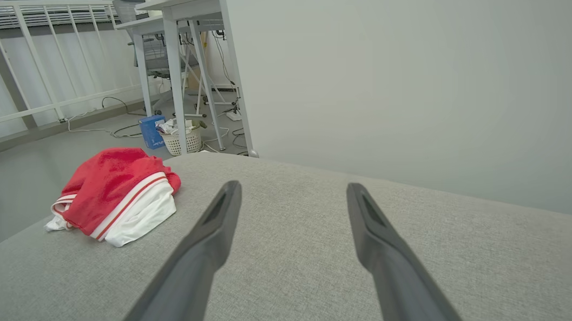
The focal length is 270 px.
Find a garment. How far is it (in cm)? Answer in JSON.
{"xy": [114, 200], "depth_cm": 36.9}
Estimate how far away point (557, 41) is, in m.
0.380
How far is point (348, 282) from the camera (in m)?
0.252
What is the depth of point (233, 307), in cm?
24.4
